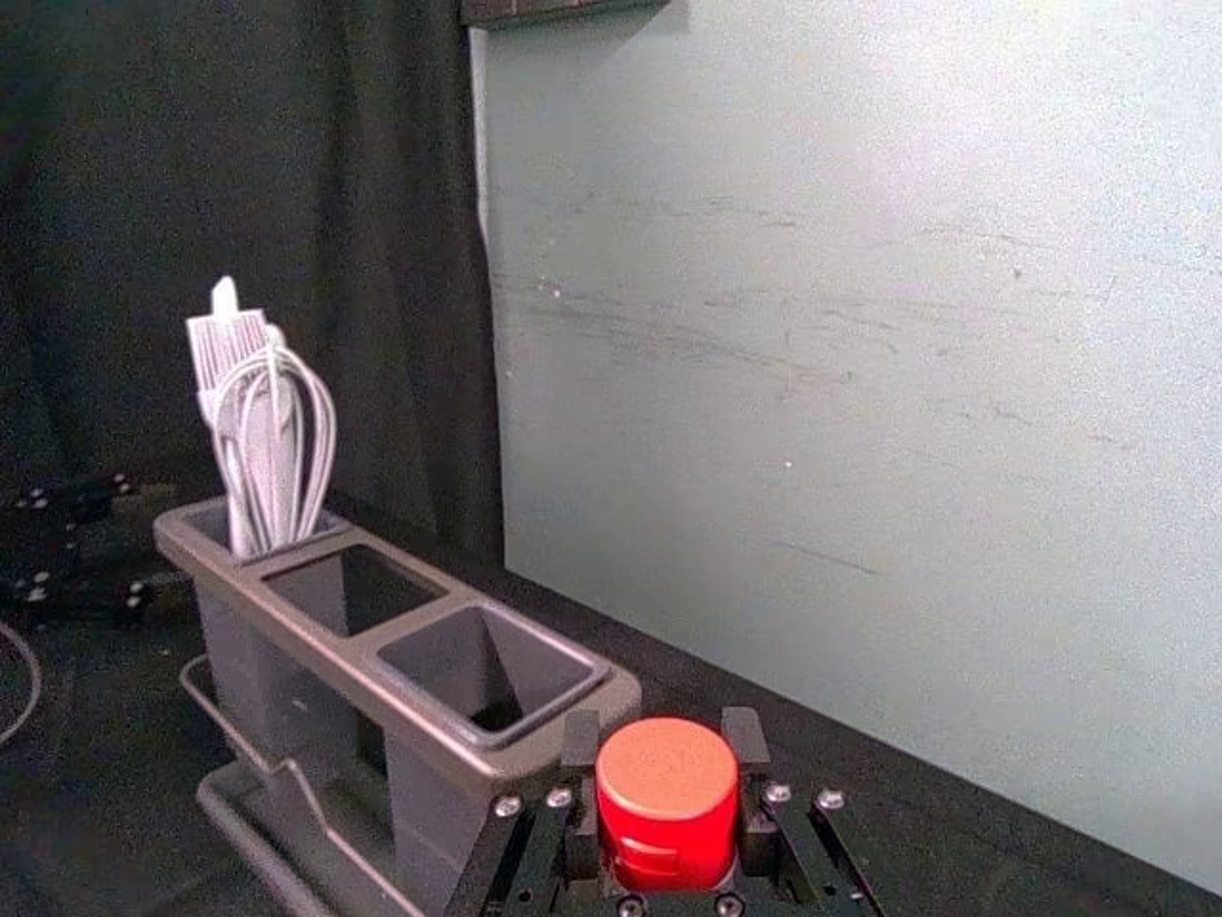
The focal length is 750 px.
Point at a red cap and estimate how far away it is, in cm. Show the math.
Position in the image: (667, 799)
Endpoints: (596, 804), (739, 804)
Apparent size = 739 - 596 = 143 px
Physical size ≈ 2.5 cm
Depth = focal length · physical size / apparent size = 750 · 2.5 / 143 = 13.1 cm
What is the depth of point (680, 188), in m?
0.758
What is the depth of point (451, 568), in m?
0.642
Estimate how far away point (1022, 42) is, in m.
0.547
